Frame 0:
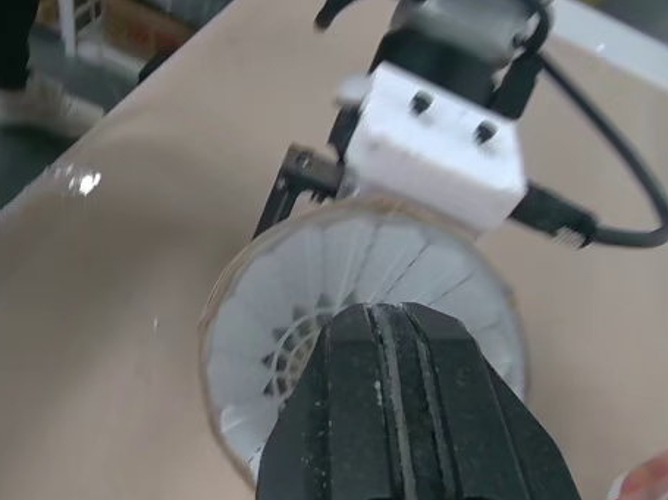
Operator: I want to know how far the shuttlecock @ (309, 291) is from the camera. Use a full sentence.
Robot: The estimated depth of the shuttlecock @ (309, 291) from the camera is 4.8 in.
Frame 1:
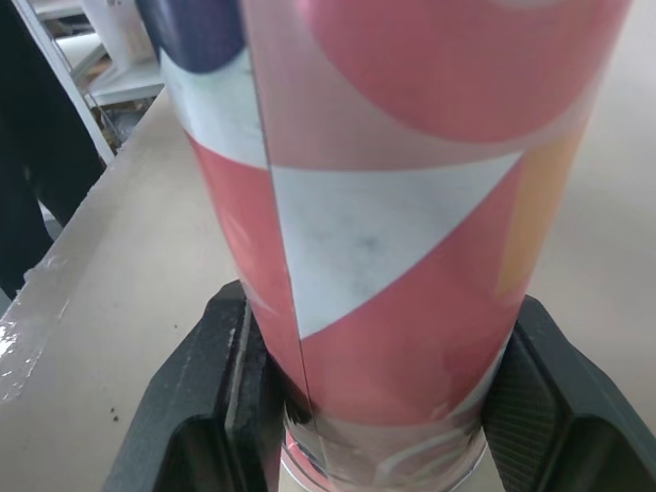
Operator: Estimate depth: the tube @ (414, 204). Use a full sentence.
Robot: Looking through the camera, the tube @ (414, 204) is about 1.9 in away.
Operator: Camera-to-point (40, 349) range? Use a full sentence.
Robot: The camera's distance to point (40, 349) comes out to 5.8 in.
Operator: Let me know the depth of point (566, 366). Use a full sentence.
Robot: Along the camera's viewing axis, point (566, 366) is 2.4 in out.
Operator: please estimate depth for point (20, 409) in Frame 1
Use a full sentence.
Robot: The estimated depth of point (20, 409) in Frame 1 from the camera is 5.1 in.
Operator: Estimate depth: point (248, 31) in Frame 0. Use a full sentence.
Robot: The distance between the lens and point (248, 31) in Frame 0 is 15.7 in.
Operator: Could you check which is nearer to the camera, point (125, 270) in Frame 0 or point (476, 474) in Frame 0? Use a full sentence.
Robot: For point (125, 270) in Frame 0 versus point (476, 474) in Frame 0, closer to the camera is point (476, 474) in Frame 0.
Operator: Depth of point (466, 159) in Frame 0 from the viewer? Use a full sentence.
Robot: Point (466, 159) in Frame 0 sits 5.6 in from the camera.
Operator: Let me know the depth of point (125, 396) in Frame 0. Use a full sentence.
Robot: The camera sees point (125, 396) in Frame 0 at a depth of 8.9 in.
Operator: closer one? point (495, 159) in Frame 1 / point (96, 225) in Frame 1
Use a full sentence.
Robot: For point (495, 159) in Frame 1 versus point (96, 225) in Frame 1, closer to the camera is point (495, 159) in Frame 1.
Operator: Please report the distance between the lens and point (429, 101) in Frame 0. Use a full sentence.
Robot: Point (429, 101) in Frame 0 appears at a camera distance of 6.1 in.
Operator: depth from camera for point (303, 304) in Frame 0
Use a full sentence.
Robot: The camera's distance to point (303, 304) in Frame 0 comes out to 4.8 in.
